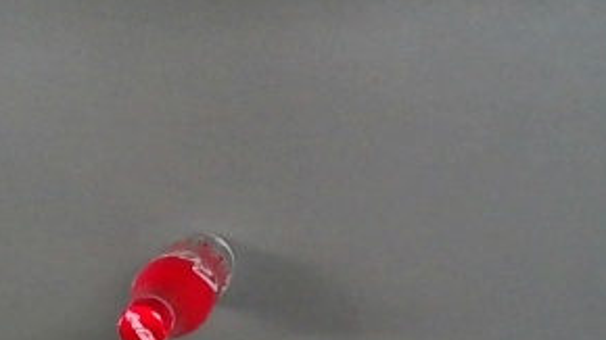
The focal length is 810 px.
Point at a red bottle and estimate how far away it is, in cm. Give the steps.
Position in the image: (180, 282)
Edges: (146, 264), (204, 321)
Apparent span = √((204 - 146)² + (321 - 264)²) = 81 px
True span ≈ 5.3 cm
Depth = focal length × true span / apparent span = 810 × 5.3 / 81 = 53.0 cm
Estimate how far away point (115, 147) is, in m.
0.615
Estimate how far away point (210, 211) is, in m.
0.616
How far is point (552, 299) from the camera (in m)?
0.602
